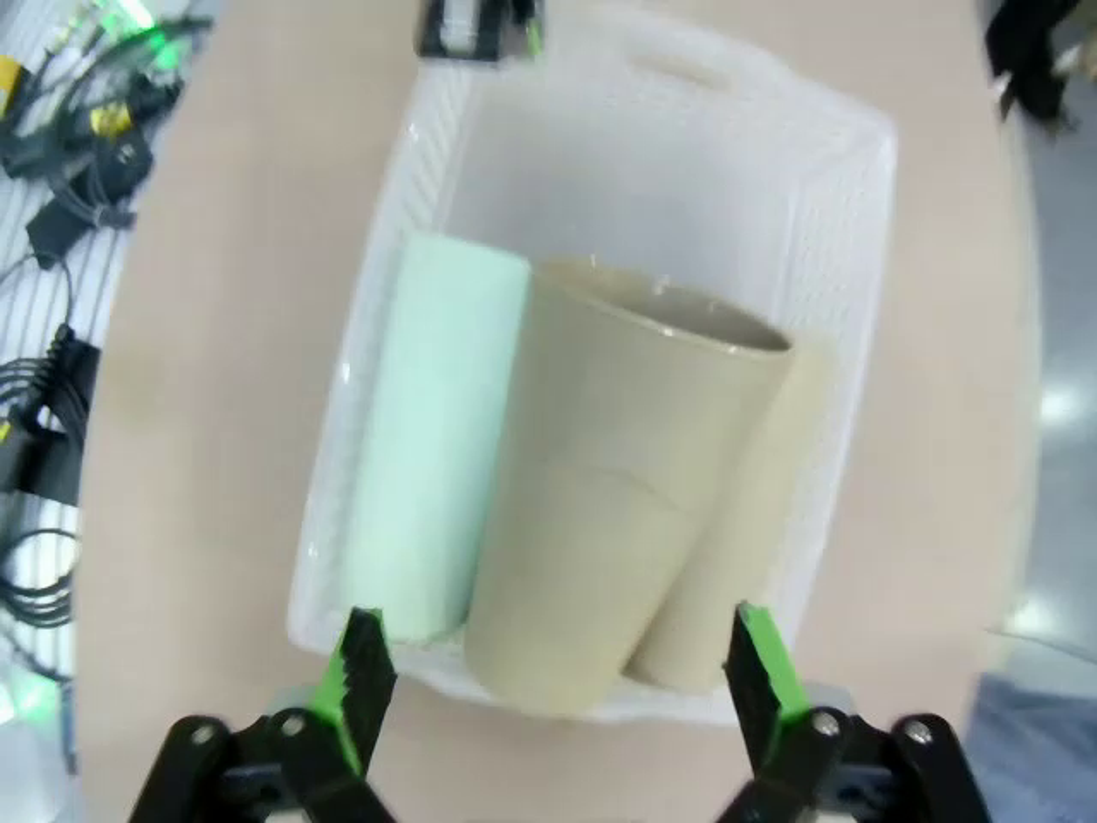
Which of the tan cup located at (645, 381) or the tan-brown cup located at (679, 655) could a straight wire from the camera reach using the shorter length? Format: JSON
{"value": "the tan cup"}

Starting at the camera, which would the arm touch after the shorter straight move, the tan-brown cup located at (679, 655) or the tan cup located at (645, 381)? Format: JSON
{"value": "the tan cup"}

